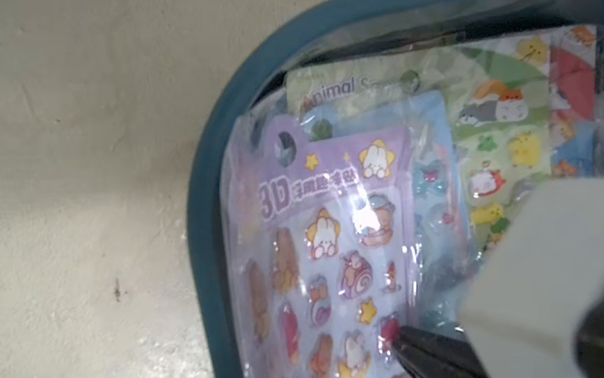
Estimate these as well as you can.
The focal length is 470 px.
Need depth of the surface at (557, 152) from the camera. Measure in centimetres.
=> I'd estimate 16.0 centimetres.
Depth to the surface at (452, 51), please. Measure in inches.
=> 5.9 inches, roughly.
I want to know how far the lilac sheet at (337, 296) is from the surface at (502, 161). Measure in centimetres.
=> It comes to 7.3 centimetres.
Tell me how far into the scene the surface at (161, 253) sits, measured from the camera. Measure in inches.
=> The surface at (161, 253) sits about 6.7 inches away.
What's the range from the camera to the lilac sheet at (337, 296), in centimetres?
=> 15.4 centimetres.
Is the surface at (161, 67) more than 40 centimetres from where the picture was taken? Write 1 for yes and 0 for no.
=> 0
